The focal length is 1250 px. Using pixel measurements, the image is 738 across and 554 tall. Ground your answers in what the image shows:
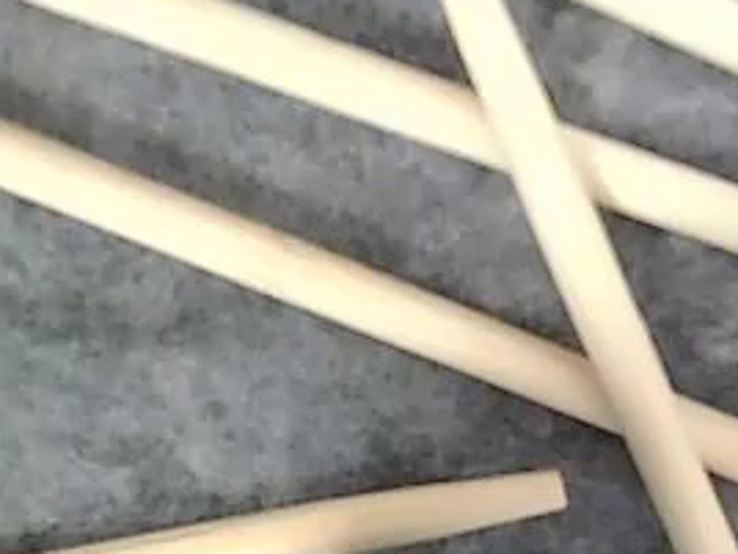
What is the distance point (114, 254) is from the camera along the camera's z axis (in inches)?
4.50

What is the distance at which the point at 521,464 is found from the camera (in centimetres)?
11.8

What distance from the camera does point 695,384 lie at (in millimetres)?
117

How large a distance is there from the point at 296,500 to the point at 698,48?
5.5 cm

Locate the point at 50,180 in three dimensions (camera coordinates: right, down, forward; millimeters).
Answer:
(-27, -8, 112)

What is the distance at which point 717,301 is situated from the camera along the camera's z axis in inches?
4.57

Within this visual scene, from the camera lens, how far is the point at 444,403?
11.7 cm

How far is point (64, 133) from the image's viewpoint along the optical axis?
0.114m

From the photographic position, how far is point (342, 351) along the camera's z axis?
116 mm

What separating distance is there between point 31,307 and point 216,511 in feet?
0.082

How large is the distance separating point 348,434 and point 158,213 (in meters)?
0.026

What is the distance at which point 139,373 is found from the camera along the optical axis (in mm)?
116

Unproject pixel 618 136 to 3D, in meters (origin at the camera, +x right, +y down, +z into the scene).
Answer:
(0.023, -0.013, 0.114)

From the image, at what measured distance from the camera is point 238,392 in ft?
0.381

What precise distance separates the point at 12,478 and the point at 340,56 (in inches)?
1.92

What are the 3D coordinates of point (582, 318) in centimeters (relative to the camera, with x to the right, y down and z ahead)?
(1.9, 0.4, 11.1)

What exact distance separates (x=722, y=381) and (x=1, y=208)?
2.66 inches
